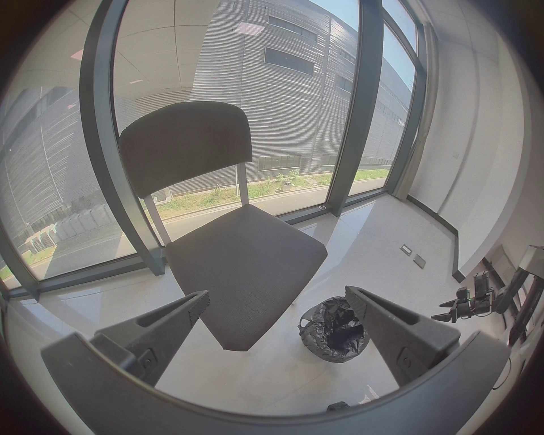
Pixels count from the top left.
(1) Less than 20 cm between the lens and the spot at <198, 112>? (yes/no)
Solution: no
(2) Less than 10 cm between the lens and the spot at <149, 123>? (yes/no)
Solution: no
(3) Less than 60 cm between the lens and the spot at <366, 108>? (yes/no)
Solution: no
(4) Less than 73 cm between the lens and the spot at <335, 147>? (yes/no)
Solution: no
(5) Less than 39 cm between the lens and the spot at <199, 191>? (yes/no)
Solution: no
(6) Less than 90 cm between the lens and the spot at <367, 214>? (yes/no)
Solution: no
